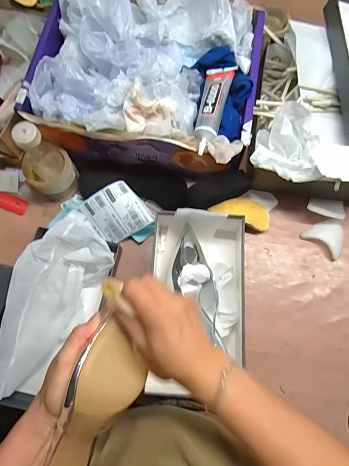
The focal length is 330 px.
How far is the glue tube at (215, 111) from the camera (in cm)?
55.9
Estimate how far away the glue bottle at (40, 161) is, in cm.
59.0
